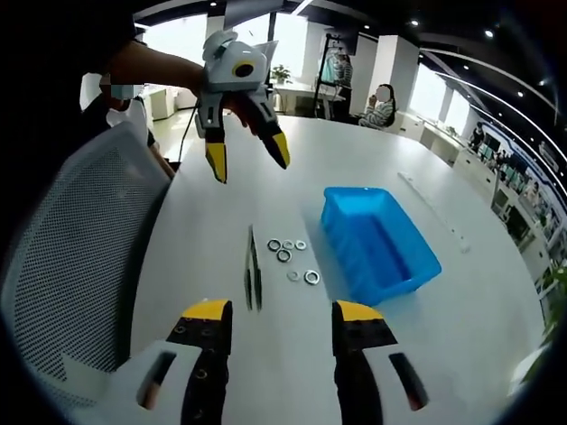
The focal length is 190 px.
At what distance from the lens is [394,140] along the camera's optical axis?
76.8 cm

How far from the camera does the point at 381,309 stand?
187mm

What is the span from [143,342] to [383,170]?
0.604m

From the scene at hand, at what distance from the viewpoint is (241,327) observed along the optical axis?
16.2 centimetres

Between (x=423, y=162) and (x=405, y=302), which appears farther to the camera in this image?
(x=423, y=162)

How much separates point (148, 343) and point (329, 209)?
0.911ft

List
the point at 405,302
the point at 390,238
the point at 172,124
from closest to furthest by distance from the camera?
1. the point at 405,302
2. the point at 390,238
3. the point at 172,124

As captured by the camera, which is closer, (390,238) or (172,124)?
(390,238)

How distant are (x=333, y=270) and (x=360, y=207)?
0.410 feet

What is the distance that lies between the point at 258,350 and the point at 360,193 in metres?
0.254

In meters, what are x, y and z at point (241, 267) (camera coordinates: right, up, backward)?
(-0.050, -0.065, -0.215)

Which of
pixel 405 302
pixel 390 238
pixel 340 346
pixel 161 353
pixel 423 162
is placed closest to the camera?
pixel 161 353

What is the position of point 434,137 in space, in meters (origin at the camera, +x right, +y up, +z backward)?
(2.488, 1.257, -2.229)

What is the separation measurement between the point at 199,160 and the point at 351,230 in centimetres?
35.6

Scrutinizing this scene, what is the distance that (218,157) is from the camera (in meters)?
0.206

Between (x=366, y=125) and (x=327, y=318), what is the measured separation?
2.228 meters

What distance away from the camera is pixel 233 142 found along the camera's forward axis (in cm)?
48.4

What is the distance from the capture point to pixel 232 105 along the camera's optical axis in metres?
0.242

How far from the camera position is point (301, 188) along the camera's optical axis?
1.143ft

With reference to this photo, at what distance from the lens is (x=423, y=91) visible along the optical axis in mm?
3011

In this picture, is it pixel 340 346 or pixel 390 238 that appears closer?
pixel 340 346

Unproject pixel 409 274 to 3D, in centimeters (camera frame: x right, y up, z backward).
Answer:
(18.0, -8.8, -21.9)

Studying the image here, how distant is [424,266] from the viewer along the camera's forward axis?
0.198 metres
